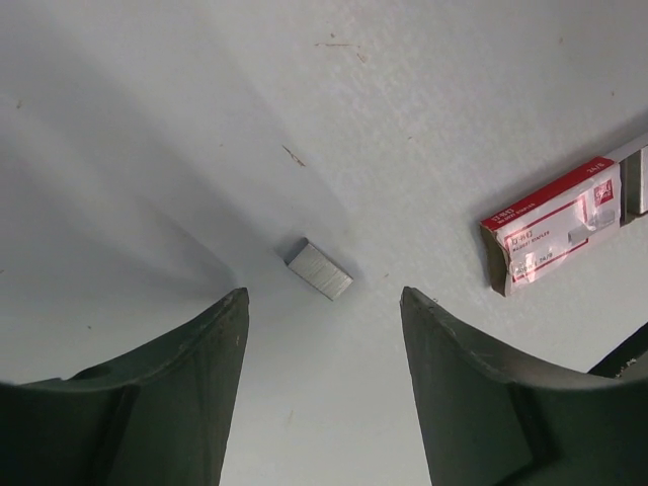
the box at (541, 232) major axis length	7.3 centimeters
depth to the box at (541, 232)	18.3 centimeters
